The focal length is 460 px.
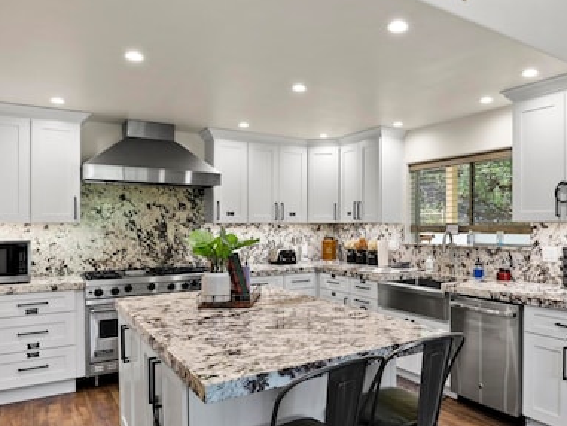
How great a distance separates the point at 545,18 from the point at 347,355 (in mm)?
2420

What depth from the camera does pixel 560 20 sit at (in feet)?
9.10

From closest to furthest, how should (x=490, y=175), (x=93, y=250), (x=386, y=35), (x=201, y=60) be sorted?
(x=386, y=35) < (x=201, y=60) < (x=490, y=175) < (x=93, y=250)

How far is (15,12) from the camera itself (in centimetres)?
258

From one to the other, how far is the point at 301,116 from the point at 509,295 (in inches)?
105

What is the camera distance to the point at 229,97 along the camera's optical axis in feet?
13.3

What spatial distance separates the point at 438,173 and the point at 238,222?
7.65 feet

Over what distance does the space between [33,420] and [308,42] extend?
3.38 m

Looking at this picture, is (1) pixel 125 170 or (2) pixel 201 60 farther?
(1) pixel 125 170

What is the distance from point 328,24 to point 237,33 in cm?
53

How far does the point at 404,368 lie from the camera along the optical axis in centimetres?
407

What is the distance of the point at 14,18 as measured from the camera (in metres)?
2.65

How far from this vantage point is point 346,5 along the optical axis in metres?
2.28

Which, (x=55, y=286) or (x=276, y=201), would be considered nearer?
(x=55, y=286)

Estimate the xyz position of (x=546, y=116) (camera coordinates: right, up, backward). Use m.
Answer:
(1.97, 0.72, -3.21)

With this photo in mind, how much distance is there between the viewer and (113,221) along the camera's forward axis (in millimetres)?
5213

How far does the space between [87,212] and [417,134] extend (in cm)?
358

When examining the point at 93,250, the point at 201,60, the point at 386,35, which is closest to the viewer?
the point at 386,35

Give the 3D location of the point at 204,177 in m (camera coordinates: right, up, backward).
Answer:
(-0.79, 0.36, -5.01)

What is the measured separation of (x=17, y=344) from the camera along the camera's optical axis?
13.5 feet

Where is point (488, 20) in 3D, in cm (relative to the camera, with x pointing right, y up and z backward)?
(112, 105, -240)

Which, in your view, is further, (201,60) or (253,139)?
(253,139)

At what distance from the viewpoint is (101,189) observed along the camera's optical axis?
5.18m
